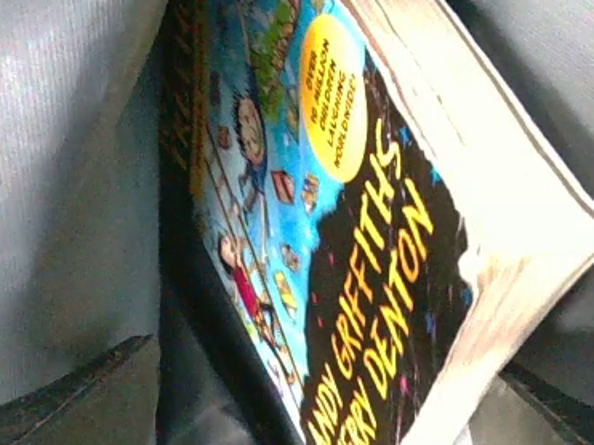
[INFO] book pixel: <351, 266>
